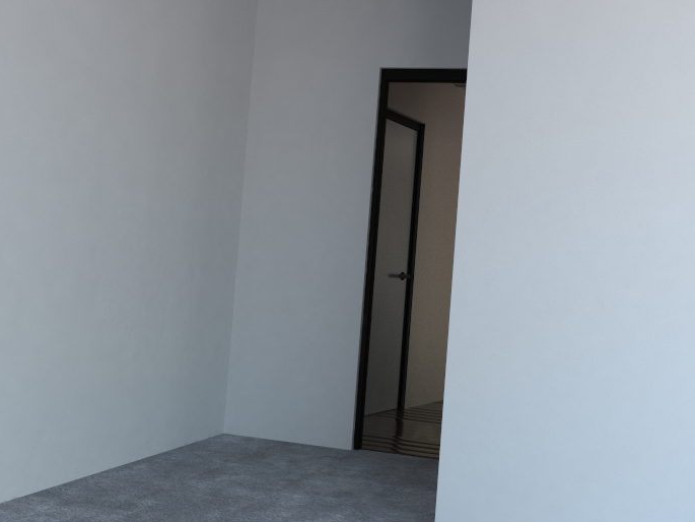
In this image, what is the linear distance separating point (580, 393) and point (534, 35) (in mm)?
1250

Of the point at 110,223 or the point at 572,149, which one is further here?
the point at 110,223

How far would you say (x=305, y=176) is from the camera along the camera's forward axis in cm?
501

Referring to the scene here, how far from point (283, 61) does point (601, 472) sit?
3083mm

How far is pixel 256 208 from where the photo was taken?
510cm

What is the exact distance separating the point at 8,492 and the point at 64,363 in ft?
1.77

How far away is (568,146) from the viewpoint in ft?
9.88

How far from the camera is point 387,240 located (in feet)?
20.4

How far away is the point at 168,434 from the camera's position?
4.55 meters

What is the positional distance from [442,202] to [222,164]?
2.47 metres

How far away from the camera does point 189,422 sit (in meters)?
4.73

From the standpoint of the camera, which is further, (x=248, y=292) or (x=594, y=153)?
(x=248, y=292)

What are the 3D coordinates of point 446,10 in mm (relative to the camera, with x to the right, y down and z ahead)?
(538, -1349, 4772)

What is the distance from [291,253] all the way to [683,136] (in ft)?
8.60

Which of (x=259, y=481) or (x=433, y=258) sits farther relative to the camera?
(x=433, y=258)

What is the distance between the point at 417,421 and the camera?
5.96 m

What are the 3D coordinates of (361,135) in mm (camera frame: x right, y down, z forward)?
(81, -690, 4908)

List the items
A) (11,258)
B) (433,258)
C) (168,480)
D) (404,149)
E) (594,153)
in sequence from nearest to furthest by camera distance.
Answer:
(594,153) < (11,258) < (168,480) < (404,149) < (433,258)

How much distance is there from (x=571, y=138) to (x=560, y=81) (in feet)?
0.67

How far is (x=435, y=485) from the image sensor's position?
13.6 feet

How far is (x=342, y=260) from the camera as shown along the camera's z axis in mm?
4918

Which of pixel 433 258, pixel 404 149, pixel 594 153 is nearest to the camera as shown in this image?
pixel 594 153

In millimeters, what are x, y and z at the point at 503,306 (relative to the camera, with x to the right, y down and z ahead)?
(547, 158, 3096)
